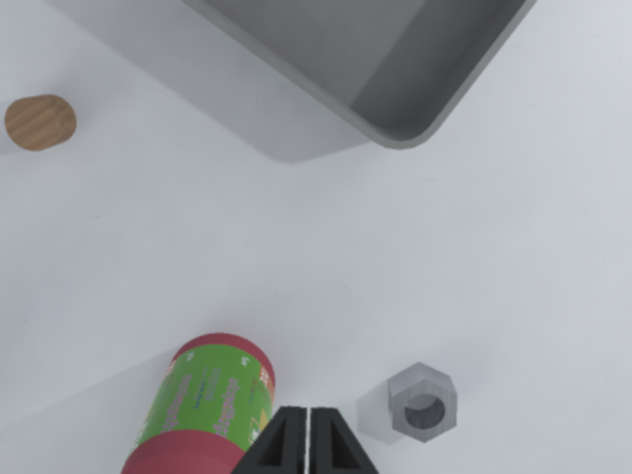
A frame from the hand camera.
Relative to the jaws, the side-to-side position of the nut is 6.9 cm right.
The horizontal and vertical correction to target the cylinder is 13.7 cm left and 4.8 cm up.
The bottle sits 16.6 cm from the gripper's fingertips.
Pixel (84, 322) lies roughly 26.5 cm from the fingertips.
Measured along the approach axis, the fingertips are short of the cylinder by 18.6 cm.
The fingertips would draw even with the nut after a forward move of 20.8 cm.
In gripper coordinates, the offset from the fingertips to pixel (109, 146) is 11.3 cm left, 3.2 cm up and 21.2 cm forward.
